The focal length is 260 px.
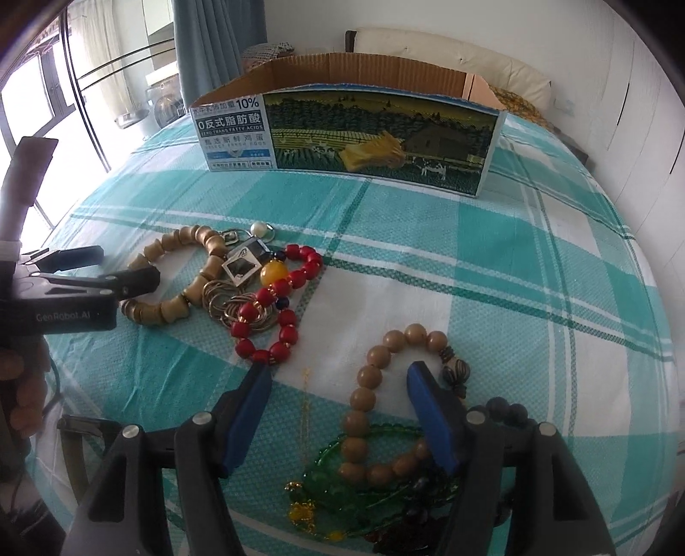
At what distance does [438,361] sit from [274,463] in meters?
0.094

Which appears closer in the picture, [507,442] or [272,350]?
[507,442]

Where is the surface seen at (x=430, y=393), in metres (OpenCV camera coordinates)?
(0.035, 0.036, 0.089)

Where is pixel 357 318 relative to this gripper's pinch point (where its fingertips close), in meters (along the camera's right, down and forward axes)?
(0.009, -0.024, 0.010)

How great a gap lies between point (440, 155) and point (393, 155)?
1.52 inches

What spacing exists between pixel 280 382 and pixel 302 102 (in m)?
0.197

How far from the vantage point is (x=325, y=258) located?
0.535 ft

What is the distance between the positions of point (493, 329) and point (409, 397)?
6.6cm

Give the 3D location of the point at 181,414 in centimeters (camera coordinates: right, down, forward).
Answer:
(-8.2, 6.2, 11.0)

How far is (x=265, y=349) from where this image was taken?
0.130m

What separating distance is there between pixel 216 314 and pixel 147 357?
0.055 meters

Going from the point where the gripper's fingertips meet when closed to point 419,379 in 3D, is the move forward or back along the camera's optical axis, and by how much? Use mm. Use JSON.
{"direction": "back", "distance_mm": 29}

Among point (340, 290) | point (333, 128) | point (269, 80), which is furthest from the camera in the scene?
point (269, 80)

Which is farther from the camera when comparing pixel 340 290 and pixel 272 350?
pixel 340 290

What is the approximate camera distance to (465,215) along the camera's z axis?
18.6cm

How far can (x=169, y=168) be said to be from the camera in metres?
0.260

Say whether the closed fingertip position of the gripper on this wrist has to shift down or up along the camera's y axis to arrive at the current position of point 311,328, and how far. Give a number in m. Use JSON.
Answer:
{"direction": "up", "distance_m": 0.020}

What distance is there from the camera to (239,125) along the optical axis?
188 millimetres

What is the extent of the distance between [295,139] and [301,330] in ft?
0.536

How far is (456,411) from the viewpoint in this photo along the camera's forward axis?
77 millimetres

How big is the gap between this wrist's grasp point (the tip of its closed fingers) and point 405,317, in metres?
0.045

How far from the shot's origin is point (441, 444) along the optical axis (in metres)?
0.070

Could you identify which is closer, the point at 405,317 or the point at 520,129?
the point at 405,317

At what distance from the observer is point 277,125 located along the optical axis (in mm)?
185

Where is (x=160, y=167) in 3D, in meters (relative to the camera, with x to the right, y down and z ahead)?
(-0.242, -0.175, 0.266)

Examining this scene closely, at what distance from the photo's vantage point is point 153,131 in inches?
69.90

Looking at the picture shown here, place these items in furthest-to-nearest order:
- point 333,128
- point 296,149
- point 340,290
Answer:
point 296,149 > point 333,128 > point 340,290
